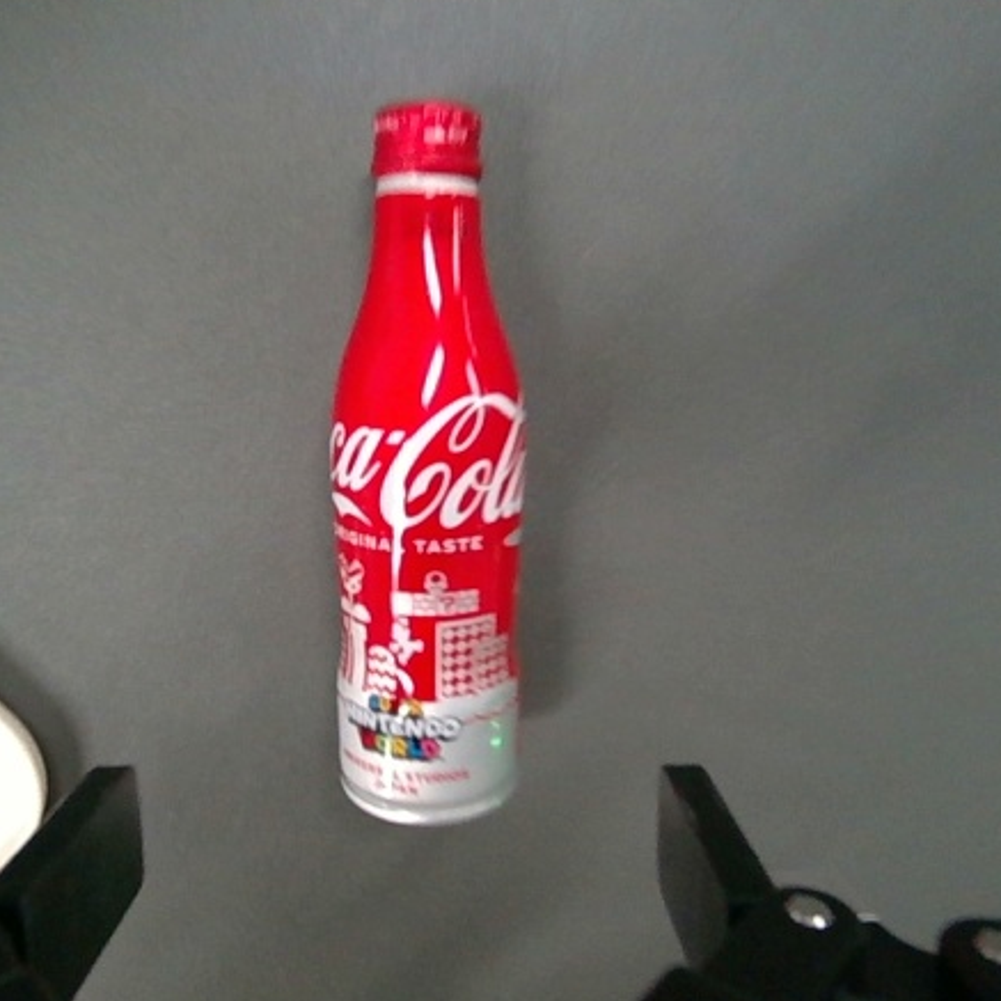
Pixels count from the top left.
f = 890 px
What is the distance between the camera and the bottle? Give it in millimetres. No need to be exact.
The camera is separated from the bottle by 213 millimetres.
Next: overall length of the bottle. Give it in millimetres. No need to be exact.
The longest side of the bottle is approximately 179 millimetres.
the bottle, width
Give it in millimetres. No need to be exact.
The physical width of the bottle comes out to 49 millimetres.
